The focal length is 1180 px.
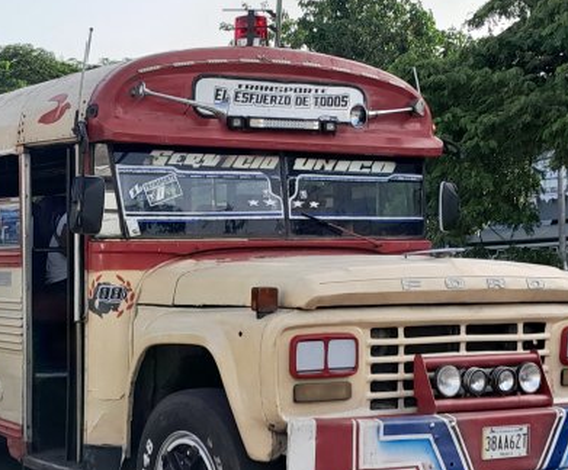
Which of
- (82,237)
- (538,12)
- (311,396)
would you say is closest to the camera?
(311,396)

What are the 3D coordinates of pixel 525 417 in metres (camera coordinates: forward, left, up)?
(5.52, -1.12, -0.85)

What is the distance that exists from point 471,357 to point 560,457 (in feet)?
2.13

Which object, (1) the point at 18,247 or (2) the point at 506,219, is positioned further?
(2) the point at 506,219

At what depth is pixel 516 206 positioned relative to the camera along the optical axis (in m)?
18.8

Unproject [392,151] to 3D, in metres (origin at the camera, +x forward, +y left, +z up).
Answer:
(7.38, -0.67, 0.52)

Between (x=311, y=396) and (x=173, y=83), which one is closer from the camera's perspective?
(x=311, y=396)

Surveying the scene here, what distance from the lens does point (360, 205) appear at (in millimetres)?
7236

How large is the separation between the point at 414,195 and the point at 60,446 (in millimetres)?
2726

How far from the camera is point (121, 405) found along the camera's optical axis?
6.30m

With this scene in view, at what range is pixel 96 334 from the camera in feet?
21.2

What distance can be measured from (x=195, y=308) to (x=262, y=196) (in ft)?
3.79

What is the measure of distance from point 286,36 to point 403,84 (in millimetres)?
20917

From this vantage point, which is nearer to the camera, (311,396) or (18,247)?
(311,396)

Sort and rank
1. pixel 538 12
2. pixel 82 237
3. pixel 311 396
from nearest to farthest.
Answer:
pixel 311 396 → pixel 82 237 → pixel 538 12

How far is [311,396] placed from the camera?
522cm

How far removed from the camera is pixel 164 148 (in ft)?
21.7

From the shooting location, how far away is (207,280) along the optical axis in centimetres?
588

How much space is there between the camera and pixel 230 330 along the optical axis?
546 cm

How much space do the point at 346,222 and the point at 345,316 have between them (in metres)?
1.86

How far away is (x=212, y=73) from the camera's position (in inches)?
267

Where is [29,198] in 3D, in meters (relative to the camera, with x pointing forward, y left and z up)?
(7.14, 1.54, 0.23)

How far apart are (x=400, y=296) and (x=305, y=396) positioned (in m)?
0.66
